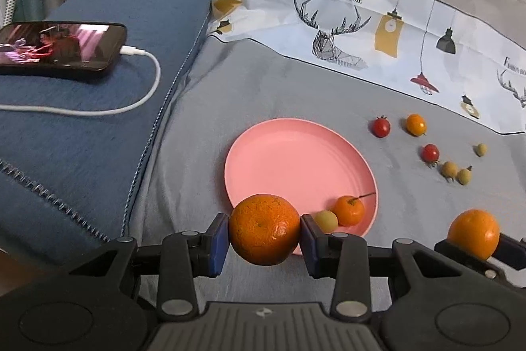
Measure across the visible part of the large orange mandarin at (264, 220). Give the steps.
True size ≈ 3.5 cm
Edges: (264, 194), (264, 266)
Size in the image = 266 - 194 = 72 px
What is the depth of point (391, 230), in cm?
36.7
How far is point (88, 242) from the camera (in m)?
0.197
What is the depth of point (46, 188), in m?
0.170
